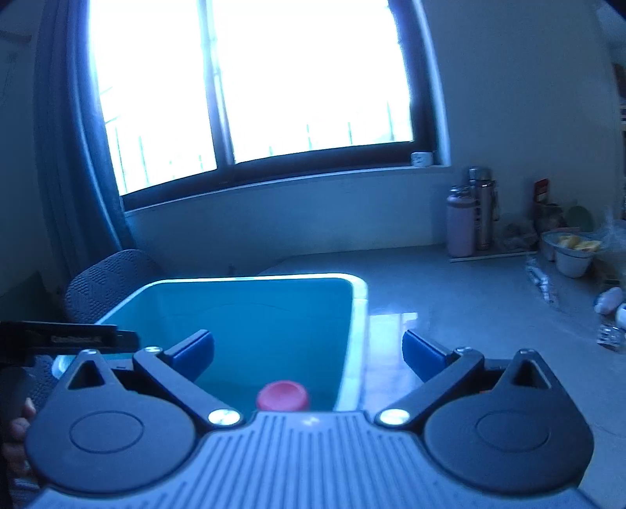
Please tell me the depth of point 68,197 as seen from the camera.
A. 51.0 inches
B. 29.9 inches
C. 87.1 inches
B
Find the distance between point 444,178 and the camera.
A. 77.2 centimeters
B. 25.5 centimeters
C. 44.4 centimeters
A
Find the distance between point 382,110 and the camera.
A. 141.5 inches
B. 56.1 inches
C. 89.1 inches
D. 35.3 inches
D
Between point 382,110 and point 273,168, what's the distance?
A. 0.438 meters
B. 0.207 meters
A
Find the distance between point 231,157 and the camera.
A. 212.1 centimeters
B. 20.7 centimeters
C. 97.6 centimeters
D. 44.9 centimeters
C
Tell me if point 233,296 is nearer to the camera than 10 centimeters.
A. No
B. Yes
A
